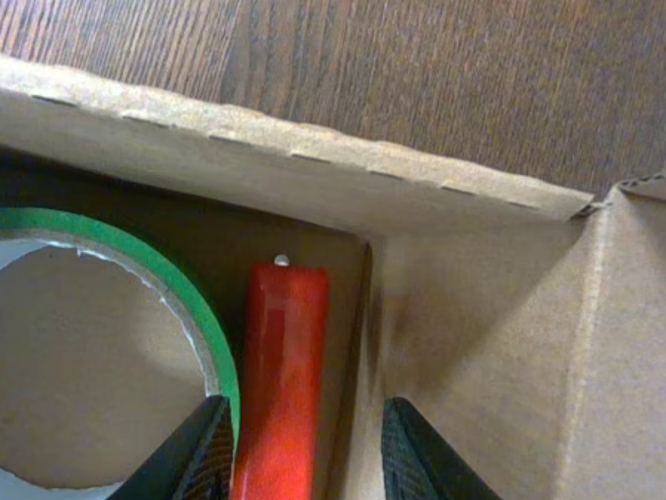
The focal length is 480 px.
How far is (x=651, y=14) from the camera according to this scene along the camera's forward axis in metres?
0.195

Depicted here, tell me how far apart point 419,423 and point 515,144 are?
0.132m

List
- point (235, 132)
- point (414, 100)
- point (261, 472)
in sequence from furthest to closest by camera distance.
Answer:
point (414, 100) → point (261, 472) → point (235, 132)

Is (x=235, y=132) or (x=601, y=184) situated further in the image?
(x=601, y=184)

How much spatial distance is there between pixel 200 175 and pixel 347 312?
82 mm

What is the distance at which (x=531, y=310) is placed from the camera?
8.0 centimetres

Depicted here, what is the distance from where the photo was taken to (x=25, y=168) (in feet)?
0.453

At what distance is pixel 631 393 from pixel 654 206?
0.027m

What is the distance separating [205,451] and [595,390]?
0.058 meters

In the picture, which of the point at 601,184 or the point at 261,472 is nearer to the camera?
the point at 261,472

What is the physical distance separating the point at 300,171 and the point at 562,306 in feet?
0.145

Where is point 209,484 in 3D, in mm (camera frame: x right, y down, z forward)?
(-20, 38, 77)

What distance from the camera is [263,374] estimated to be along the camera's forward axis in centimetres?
12.6

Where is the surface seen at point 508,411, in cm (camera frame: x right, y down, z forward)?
(3.0, 2.8, 8.4)

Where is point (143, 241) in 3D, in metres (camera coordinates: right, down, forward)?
(-0.041, -0.002, 0.102)

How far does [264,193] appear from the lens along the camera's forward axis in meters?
0.109

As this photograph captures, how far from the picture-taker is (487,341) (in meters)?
0.092

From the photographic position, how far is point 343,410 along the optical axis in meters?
0.160

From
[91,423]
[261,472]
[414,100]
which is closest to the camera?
[261,472]

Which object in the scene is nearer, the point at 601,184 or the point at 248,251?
the point at 248,251

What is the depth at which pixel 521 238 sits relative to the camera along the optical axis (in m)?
0.085

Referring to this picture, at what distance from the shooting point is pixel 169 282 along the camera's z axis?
0.104 meters
